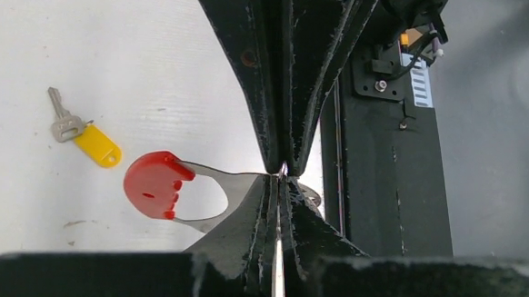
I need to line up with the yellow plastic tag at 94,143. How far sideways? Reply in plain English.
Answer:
Just about 0.169 meters to the left.
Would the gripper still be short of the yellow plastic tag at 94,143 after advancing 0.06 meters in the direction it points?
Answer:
Yes.
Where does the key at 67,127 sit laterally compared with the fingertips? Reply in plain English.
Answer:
Looks like 0.192 meters to the left.
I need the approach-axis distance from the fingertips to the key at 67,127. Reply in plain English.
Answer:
0.148 meters or so.
